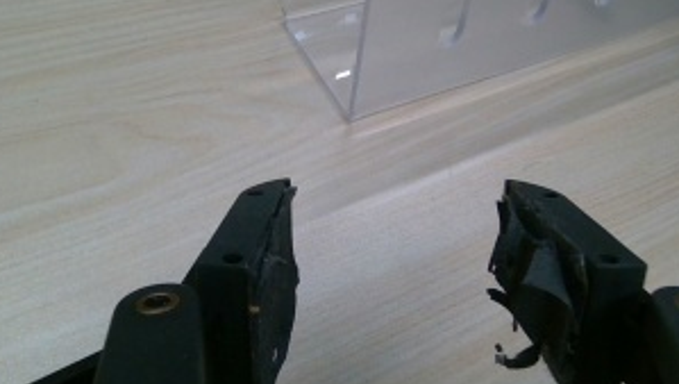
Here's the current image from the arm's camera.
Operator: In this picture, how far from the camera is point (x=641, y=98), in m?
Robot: 0.220 m
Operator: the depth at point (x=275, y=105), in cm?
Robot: 20.0 cm
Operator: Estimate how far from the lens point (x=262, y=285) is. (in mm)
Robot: 73 mm
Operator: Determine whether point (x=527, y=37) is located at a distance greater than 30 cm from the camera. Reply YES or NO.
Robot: NO
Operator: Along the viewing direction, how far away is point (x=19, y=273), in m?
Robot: 0.152 m
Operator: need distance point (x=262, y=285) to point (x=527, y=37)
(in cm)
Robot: 17.5 cm
